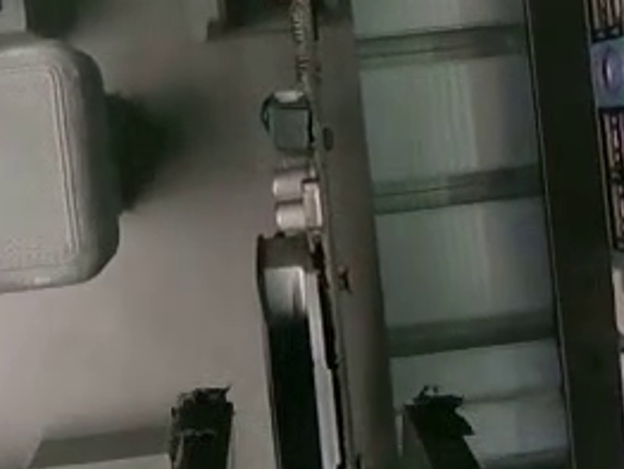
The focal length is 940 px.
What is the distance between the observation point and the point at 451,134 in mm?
258

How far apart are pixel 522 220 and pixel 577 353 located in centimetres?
3.8

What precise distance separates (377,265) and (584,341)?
0.187 ft

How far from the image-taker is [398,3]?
25.3cm

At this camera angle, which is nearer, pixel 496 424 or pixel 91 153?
pixel 91 153

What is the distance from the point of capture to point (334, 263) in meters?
0.18

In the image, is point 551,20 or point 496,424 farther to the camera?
point 496,424

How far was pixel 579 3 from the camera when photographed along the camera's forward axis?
0.24m

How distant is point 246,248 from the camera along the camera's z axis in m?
0.25

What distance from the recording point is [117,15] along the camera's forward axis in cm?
23.8

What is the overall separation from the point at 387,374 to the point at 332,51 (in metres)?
0.09

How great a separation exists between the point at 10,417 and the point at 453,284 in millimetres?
123

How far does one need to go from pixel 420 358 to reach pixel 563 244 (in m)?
0.05

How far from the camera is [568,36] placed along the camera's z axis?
238mm

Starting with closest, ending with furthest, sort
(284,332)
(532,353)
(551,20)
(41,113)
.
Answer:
(41,113), (284,332), (551,20), (532,353)

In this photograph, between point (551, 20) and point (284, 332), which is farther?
point (551, 20)

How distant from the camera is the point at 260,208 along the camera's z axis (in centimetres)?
24.8

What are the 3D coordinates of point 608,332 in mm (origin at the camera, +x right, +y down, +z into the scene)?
(77, 25, 249)

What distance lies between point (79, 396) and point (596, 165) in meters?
0.15

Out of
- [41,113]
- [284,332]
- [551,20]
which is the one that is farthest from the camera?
[551,20]

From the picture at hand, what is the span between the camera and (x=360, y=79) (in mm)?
255

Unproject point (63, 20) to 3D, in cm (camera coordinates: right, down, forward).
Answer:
(-6.4, -5.5, 23.4)

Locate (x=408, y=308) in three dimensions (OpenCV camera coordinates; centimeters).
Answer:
(2.6, 2.0, 26.3)
